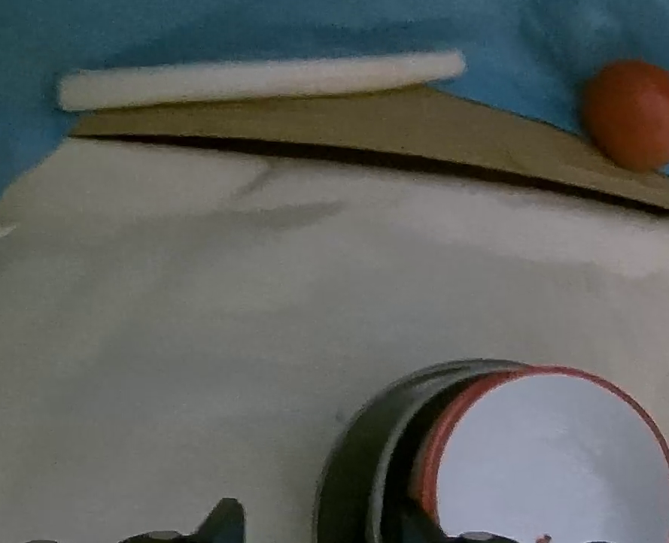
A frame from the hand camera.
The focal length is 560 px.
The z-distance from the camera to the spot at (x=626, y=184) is 0.315 metres.
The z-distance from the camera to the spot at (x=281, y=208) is 0.331 metres.
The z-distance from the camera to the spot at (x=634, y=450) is 0.148 metres.
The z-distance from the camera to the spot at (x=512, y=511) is 0.135 metres.
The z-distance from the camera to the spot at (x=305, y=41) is 0.313 metres.
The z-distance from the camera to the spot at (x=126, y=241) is 0.298 metres.
